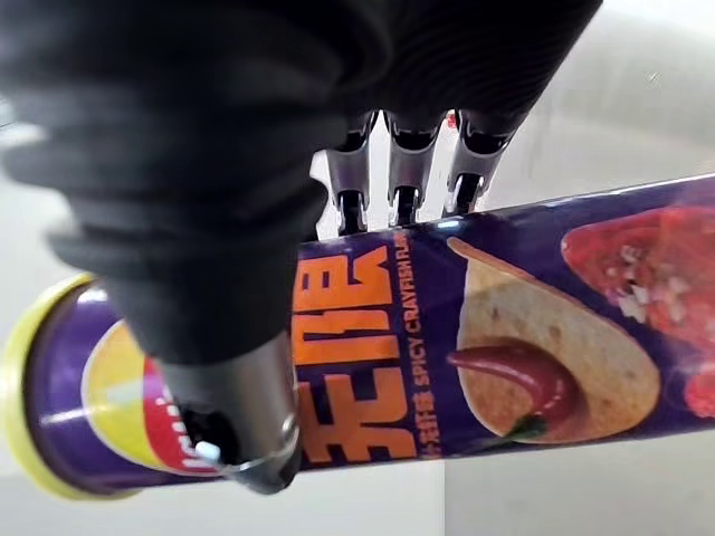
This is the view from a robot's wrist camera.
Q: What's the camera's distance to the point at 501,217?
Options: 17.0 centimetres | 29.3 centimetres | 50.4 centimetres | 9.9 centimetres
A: 9.9 centimetres
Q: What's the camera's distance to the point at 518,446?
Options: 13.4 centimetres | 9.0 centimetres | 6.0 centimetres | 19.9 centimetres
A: 9.0 centimetres
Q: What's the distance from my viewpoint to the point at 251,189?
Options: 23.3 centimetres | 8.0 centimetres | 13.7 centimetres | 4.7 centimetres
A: 4.7 centimetres
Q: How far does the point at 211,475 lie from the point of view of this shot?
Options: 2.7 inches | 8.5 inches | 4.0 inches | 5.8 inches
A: 4.0 inches
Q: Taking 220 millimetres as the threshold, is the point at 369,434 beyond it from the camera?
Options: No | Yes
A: No
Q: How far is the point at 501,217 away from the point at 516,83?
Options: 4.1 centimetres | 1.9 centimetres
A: 4.1 centimetres
